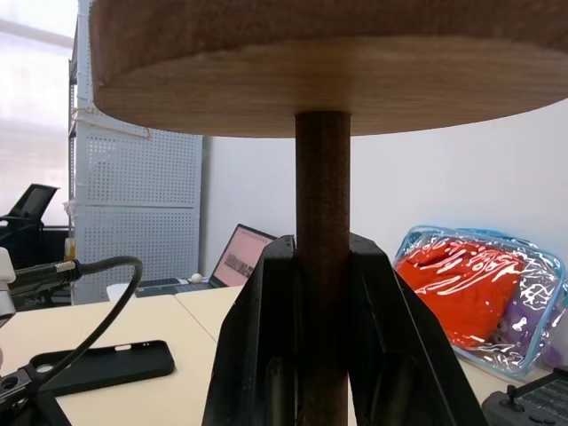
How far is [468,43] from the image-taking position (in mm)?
43

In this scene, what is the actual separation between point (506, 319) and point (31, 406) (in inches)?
22.33

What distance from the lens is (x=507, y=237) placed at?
0.570 m

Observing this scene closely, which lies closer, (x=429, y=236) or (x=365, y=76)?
(x=365, y=76)

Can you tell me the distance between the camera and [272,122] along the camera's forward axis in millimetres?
95

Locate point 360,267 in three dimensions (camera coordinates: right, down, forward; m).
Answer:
(0.016, 0.011, 0.071)

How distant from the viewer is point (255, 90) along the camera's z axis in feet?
0.203

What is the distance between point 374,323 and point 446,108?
5.1cm

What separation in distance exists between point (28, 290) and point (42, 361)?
0.276m

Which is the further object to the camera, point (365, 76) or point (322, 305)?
point (322, 305)

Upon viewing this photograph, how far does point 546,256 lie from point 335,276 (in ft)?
1.910

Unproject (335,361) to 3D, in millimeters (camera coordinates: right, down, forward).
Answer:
(12, 33, 77)

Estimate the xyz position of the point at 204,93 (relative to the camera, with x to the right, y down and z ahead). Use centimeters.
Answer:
(-1.4, -2.2, 6.4)

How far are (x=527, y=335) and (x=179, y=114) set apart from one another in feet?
1.878

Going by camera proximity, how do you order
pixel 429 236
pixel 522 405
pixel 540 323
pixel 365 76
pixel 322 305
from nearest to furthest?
pixel 365 76
pixel 322 305
pixel 522 405
pixel 540 323
pixel 429 236

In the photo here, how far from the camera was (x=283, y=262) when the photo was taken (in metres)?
0.075

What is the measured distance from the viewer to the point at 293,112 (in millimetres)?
79

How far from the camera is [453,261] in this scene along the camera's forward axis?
0.606 m

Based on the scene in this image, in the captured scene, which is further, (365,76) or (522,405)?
(522,405)

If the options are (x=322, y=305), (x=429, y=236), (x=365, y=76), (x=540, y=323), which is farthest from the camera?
(x=429, y=236)

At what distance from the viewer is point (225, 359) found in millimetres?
61

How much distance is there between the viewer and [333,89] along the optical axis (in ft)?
0.203

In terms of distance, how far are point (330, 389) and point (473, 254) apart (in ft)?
1.977
